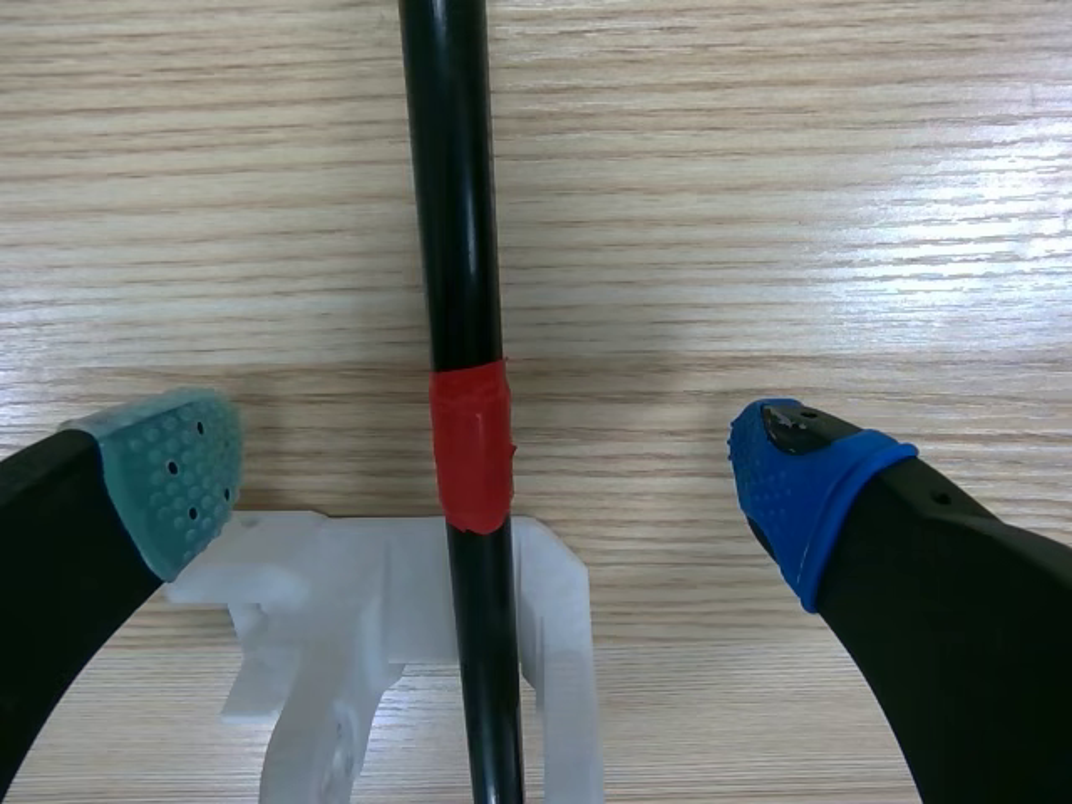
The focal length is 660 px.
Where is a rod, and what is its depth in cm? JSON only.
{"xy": [451, 201], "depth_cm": 9.4}
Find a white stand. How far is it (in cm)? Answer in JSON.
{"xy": [337, 618], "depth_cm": 13.2}
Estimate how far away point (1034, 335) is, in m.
0.135
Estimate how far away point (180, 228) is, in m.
0.124
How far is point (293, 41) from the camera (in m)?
0.109
